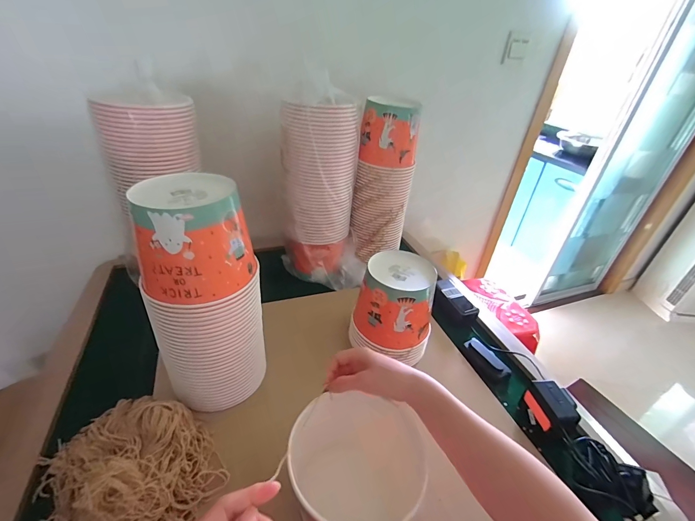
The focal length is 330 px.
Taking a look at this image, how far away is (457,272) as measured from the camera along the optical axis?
4.482 feet

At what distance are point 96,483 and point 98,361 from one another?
0.323 meters

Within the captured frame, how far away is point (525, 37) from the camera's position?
100.4 centimetres

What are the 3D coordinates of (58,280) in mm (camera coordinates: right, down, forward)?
(-834, 59, 938)

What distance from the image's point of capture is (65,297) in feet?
3.138

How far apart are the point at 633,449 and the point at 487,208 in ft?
3.061

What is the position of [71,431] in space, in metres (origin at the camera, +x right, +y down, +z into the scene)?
(-0.440, 0.273, 0.519)

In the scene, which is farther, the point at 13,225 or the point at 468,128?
the point at 468,128

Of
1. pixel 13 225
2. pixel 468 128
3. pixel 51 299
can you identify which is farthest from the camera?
pixel 468 128

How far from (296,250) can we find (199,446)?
0.458 metres

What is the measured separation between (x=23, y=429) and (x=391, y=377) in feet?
1.814

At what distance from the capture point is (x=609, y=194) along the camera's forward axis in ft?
5.918

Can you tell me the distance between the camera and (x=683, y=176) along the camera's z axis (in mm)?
2038

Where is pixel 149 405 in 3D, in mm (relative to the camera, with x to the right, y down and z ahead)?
(-288, 211, 474)

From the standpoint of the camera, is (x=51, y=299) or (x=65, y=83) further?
(x=51, y=299)

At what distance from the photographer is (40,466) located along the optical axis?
18.42 inches

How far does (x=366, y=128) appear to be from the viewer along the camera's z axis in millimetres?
756

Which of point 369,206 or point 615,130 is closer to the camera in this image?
point 369,206

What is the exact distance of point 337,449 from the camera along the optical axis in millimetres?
451

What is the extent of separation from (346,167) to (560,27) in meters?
0.892

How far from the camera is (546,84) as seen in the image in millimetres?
1158

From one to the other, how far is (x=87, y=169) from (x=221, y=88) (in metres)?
0.410

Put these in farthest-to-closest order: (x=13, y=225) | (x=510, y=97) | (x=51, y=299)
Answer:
(x=510, y=97) → (x=51, y=299) → (x=13, y=225)
